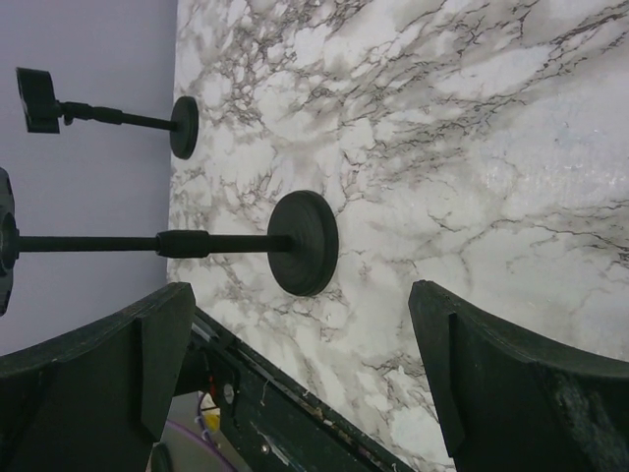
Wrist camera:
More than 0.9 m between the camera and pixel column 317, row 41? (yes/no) no
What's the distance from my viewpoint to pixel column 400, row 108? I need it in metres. Close to 0.304 m.
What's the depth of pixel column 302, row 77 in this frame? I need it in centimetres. That's 41.0 cm.
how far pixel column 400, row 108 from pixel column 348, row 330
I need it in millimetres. Around 197 mm.
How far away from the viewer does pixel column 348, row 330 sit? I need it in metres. It's 0.354 m away.
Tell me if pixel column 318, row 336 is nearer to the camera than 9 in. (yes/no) no
